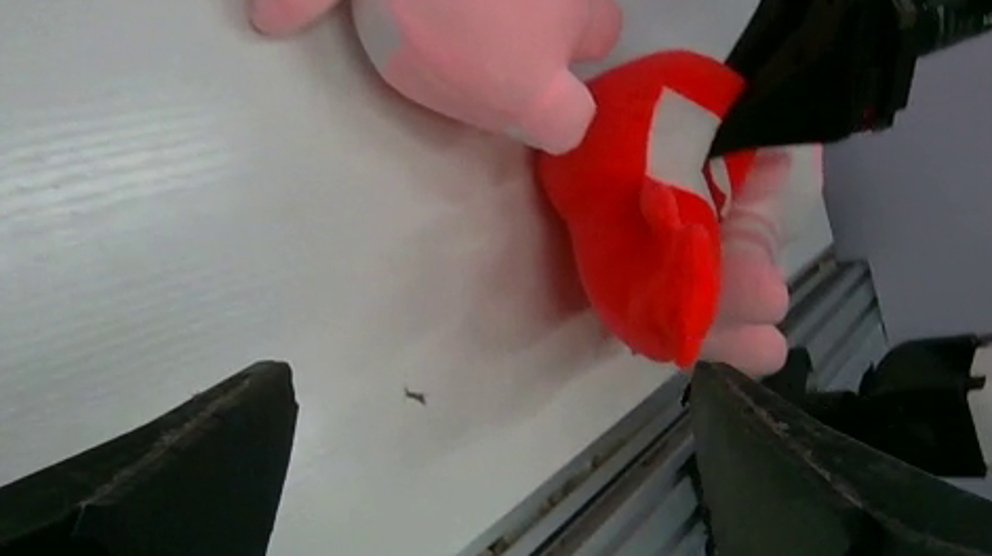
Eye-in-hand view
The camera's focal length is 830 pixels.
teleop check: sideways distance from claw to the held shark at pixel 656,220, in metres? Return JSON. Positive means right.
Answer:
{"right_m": 0.063}
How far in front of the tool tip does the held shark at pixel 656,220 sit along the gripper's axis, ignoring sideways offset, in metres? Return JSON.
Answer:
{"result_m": 0.164}
